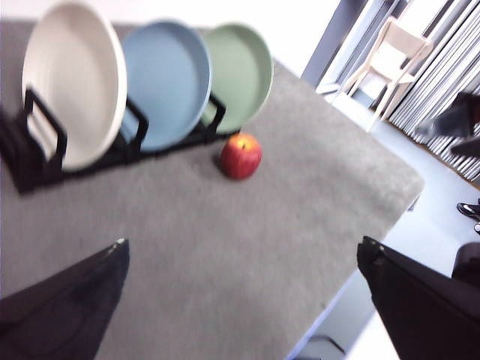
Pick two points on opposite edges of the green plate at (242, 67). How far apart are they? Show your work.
Physical span ≈ 18.5 cm
Endpoints: (235, 24), (247, 121)
Apparent span = √((247 - 235)² + (121 - 24)²) = 98 px
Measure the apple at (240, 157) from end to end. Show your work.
Physical span ≈ 8.0 cm
Endpoints: (231, 176), (251, 136)
Apparent span = √((251 - 231)² + (176 - 136)²) = 45 px
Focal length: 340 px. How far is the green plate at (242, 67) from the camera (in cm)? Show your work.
Distance = focal length · physical span / apparent span = 340 · 18.5 / 98 = 64.2 cm
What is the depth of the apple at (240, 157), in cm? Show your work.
Distance = focal length · physical span / apparent span = 340 · 8.0 / 45 = 60.4 cm
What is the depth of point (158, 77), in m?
0.55
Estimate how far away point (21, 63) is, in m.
0.60
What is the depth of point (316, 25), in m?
1.56
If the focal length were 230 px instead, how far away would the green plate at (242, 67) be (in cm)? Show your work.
Distance = focal length · physical span / apparent span = 230 · 18.5 / 98 = 43.4 cm
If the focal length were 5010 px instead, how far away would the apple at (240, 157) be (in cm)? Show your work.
Distance = focal length · physical span / apparent span = 5010 · 8.0 / 45 = 890.7 cm
